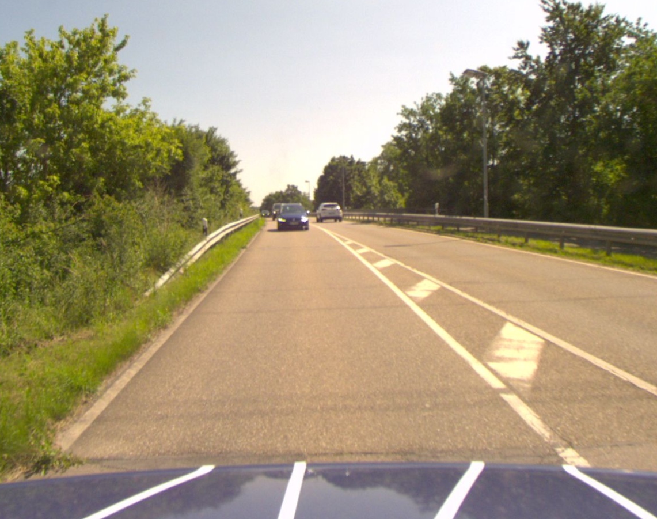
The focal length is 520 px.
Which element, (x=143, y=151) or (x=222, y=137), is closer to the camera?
(x=143, y=151)

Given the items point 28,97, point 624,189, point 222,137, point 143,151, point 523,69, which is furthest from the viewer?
point 222,137

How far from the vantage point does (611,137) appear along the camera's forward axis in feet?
71.1

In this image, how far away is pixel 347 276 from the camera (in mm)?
11986

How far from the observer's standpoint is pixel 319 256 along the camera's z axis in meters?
16.2

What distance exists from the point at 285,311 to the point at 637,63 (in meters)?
19.2

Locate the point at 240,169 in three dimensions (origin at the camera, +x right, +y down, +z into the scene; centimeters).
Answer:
(-598, -611, 3441)

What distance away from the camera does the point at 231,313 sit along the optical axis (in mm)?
7979

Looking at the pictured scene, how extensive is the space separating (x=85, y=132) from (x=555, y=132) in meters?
21.7

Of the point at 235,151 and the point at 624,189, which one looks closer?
the point at 624,189

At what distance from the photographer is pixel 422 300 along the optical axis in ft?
29.5

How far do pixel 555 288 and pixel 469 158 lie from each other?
24.1 meters

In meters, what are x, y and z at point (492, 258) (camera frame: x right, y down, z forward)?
(4.45, -0.09, 14.72)

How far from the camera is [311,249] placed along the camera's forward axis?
17.5 m

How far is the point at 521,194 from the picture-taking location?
3207 centimetres

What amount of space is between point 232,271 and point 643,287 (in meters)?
8.45

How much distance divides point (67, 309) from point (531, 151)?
2638cm

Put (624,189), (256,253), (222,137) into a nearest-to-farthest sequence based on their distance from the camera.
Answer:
(256,253) < (624,189) < (222,137)

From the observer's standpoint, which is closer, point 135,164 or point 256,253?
point 135,164

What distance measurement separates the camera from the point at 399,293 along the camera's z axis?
9652 millimetres

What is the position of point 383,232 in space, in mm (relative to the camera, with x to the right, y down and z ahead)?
(2775, -1483, 27227)

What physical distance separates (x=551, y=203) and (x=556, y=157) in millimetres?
2308

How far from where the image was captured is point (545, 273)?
11708 mm
